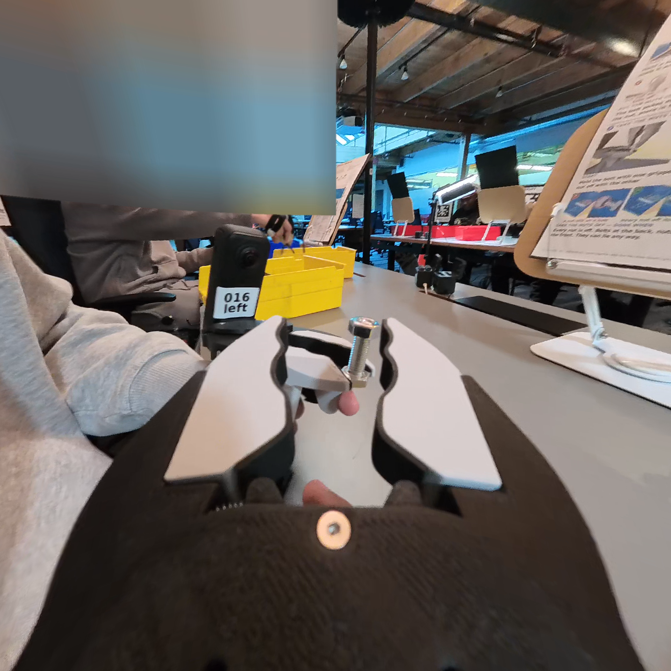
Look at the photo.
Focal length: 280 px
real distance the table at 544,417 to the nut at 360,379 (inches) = 10
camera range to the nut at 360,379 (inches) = 6
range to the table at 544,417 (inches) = 12
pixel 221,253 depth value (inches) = 9
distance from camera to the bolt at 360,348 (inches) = 6
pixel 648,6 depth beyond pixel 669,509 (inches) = 105
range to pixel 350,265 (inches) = 41
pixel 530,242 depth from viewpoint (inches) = 16
